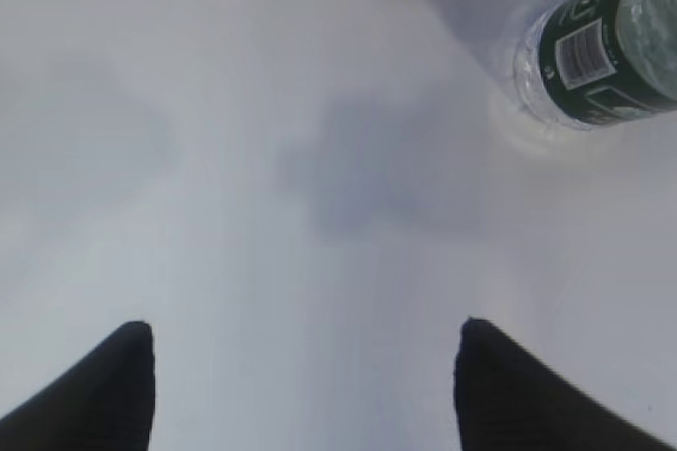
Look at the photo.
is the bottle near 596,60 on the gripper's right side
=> yes
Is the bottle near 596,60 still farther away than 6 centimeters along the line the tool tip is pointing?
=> yes
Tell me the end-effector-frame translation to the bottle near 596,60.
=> right: 10.5 centimeters; up: 4.6 centimeters; forward: 11.8 centimeters
